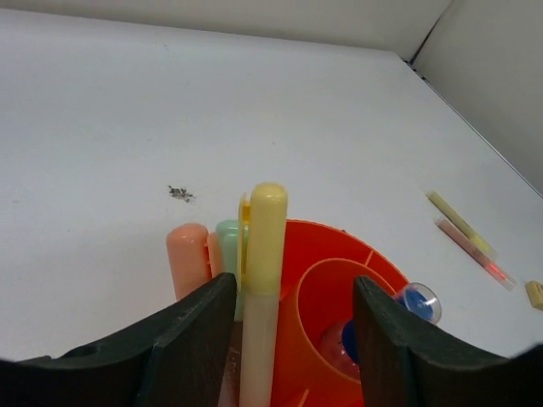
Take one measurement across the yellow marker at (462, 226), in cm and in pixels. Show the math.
Physical size ≈ 11.7 cm
Edges: (428, 192), (495, 258)
Size in pixels = √((495 − 428)² + (258 − 192)²) = 94 px
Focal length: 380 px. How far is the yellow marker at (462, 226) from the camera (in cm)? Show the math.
Distance = focal length × physical size / size in pixels = 380 × 11.7 / 94 = 47.3 cm
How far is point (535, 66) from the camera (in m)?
0.72
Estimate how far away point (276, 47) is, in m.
0.56
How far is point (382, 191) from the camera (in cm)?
45.6
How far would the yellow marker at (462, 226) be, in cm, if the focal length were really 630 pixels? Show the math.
Distance = focal length × physical size / size in pixels = 630 × 11.7 / 94 = 78.4 cm
